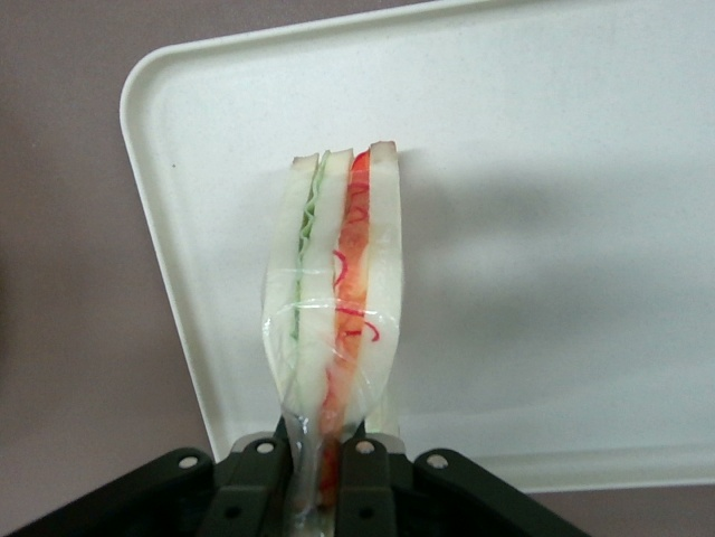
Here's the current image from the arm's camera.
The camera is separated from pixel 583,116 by eight inches.
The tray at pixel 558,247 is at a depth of nine inches.
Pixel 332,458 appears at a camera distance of five inches.
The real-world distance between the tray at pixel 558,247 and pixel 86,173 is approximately ten inches.
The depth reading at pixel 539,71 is eight inches.
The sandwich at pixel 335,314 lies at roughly six inches from the camera.
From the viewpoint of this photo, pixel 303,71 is eight inches away.
